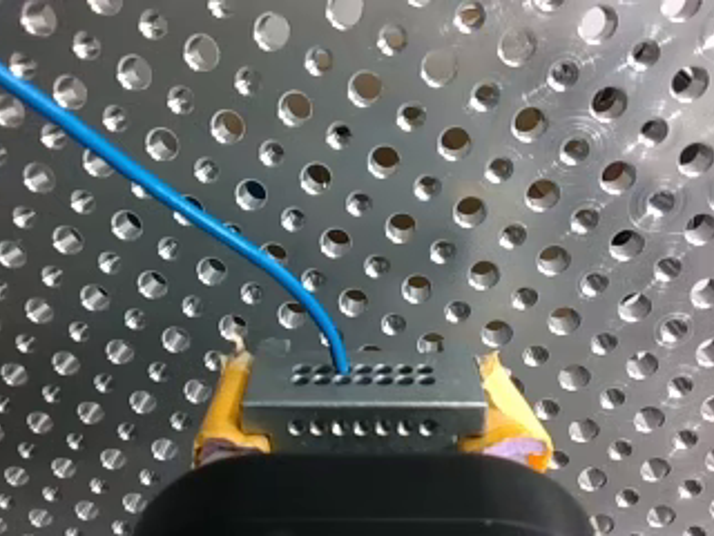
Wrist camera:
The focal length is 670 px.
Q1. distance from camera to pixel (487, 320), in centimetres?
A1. About 20.5 cm

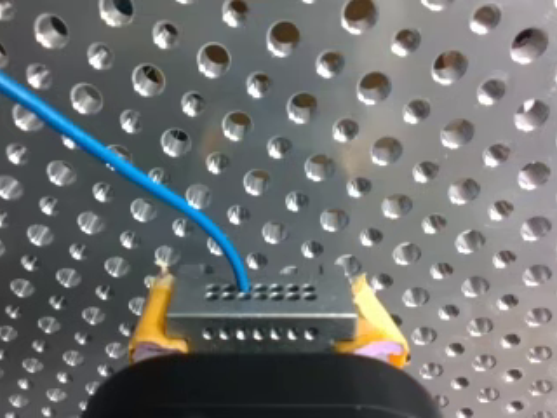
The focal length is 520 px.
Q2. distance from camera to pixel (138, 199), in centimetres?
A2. About 17.1 cm

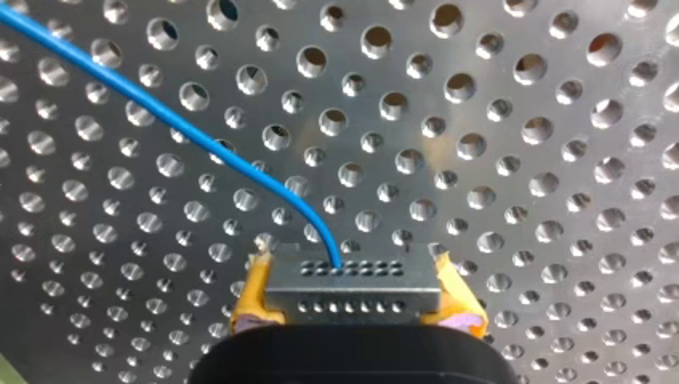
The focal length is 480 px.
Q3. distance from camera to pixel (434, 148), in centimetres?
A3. About 15.7 cm

